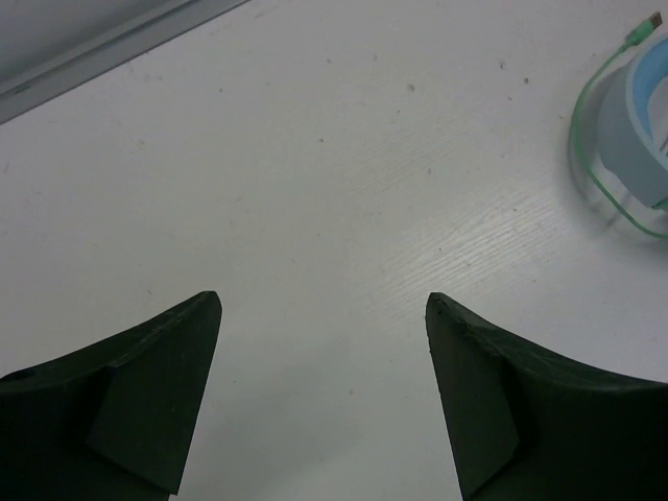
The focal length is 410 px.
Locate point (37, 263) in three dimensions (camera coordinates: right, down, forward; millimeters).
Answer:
(-268, 7, 360)

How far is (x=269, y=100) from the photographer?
15.00 inches

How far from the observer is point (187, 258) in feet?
1.174

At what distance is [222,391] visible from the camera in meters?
0.338

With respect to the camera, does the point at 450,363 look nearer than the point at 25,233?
Yes

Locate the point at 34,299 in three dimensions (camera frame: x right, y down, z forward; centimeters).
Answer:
(-26.6, 3.8, 35.5)

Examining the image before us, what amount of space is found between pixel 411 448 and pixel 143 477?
0.277 m

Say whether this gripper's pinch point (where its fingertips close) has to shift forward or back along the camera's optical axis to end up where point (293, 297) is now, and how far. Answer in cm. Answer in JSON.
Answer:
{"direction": "forward", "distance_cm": 20.0}

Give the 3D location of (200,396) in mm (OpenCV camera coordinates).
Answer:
(-44, 45, 130)

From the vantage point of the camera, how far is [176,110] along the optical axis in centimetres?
38.2

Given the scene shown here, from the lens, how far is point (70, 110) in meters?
0.386

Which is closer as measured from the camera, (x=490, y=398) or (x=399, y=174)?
(x=490, y=398)

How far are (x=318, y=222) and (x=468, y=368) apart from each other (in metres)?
0.269

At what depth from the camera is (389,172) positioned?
0.366 m

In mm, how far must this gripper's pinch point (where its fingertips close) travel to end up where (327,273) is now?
203

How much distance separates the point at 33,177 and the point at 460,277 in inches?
15.71

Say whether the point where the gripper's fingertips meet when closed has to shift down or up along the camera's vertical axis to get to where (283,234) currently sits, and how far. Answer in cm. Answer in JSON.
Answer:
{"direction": "up", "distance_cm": 3.5}

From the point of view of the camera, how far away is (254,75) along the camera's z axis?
0.386 m

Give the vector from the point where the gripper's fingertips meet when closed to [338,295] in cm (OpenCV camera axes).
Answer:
(0.7, 1.8, 19.9)

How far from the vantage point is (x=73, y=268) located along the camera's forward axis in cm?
35.9

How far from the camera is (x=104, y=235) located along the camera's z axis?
363 mm

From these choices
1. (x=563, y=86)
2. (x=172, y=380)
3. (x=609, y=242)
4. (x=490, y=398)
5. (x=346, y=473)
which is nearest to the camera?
(x=490, y=398)

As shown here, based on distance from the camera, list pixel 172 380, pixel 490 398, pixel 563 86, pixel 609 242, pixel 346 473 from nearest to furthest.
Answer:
pixel 490 398 < pixel 172 380 < pixel 346 473 < pixel 609 242 < pixel 563 86

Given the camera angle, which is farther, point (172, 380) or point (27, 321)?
point (27, 321)

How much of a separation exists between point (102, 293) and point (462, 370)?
0.344 metres

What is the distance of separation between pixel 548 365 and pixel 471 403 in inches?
1.07

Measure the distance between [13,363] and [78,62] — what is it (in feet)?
0.977
